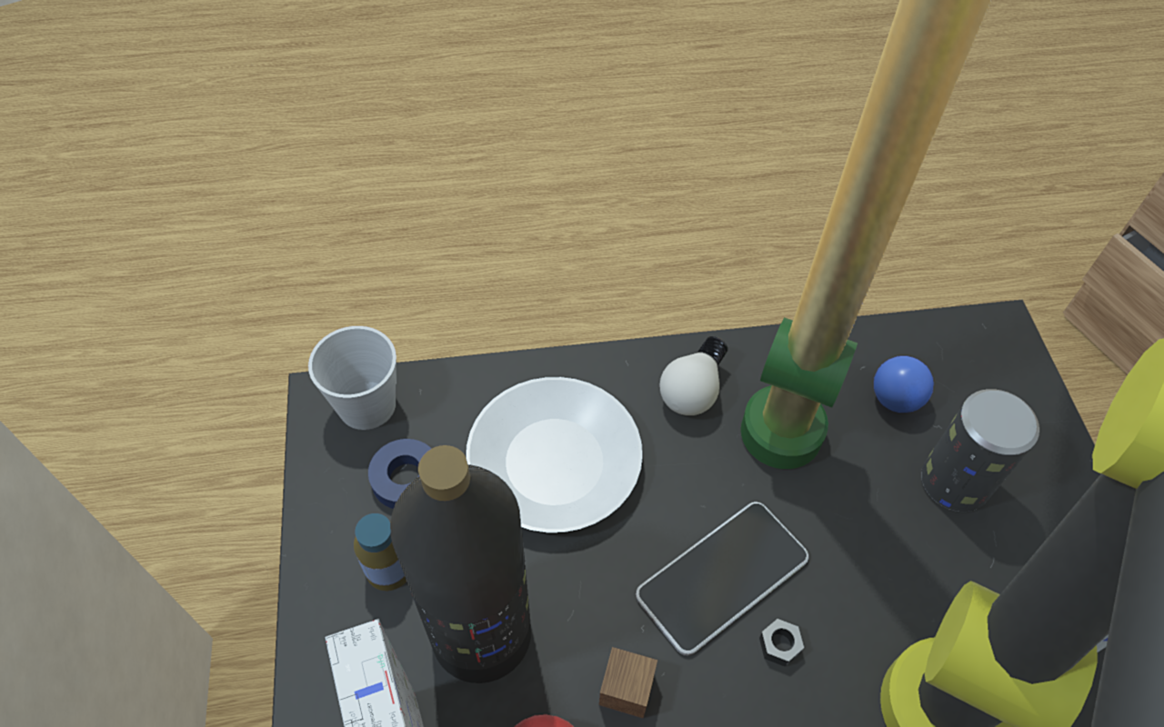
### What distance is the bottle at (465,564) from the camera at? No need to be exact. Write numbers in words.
Twenty-four inches.

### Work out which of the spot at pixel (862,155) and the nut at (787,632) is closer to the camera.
The spot at pixel (862,155).

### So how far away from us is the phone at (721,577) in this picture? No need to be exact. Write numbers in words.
Thirty-four inches.

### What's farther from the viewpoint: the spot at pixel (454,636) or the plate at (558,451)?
The plate at (558,451).

